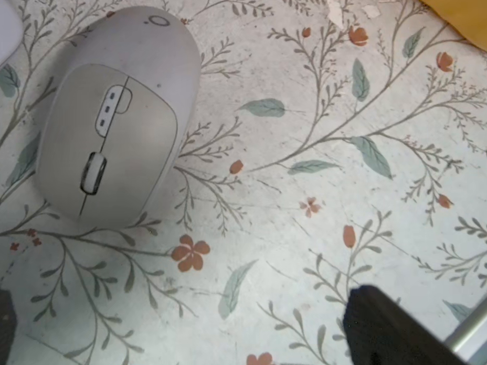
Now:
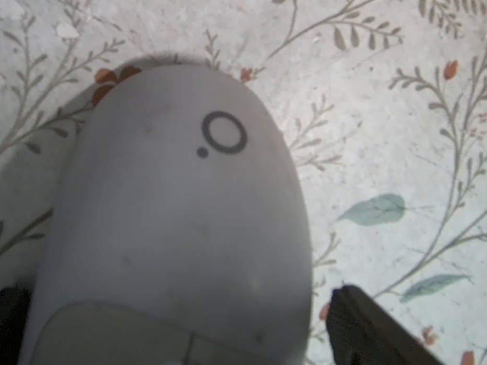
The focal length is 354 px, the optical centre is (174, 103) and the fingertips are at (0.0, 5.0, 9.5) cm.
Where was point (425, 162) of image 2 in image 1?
[295, 83]
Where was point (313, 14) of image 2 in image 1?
out of view
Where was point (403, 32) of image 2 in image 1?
[273, 9]
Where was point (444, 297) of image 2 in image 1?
[322, 177]
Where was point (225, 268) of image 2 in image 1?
[148, 56]
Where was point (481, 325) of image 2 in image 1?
[356, 207]
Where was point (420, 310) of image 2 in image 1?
[304, 183]
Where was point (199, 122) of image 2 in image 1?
[147, 16]
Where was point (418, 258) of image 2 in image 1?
[298, 145]
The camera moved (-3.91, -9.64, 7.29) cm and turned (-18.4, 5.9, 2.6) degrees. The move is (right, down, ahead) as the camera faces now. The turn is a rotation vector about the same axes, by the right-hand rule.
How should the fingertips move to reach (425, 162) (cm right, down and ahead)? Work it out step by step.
In image 1: (295, 83)
Lens distortion: small
Without the rotation = (295, 83) rotated by (18.4, -5.9, -2.6) degrees = (259, -40)
Parallax in y = -40 - 162 = -202 px
Pixels from centre = -40 - 103 = -143 px
Depth = (focal length * move down - pixels from centre * move ahead) / parallax = (354 * (-9.64) - (-143) * 7.29) / (-202) = (-3412.56 - (-1042.47)) / (-202) = -2370.09 / (-202) = 11.7 cm
Right of the camera ~ 8.3 cm
Down from the camera ~ 1.8 cm
From the fingertips = (right, down, depth) - fingertips = (8.3, 1.8, 11.7) - (0.0, 5.0, 9.5) = (8.3, -3.2, 2.2) cm
Between the fingers? no
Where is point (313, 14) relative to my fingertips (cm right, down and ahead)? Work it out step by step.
In image 1: out of view, so can't triangulate
Depth ~ 10.5 cm
Right of the camera = (x - centre x) * depth / focal length = (313 - 174) * 10.5 / 354 = 4.1 cm
Down from the camera = (y - centre y) * depth / focal length = (14 - 103) * 10.5 / 354 = -2.6 cm
From the fingertips = (right, down, depth) - fingertips = (4.1, -2.6, 10.5) - (0.0, 5.0, 9.5) = (4.1, -7.6, 1.0) cm
Between the fingers? no
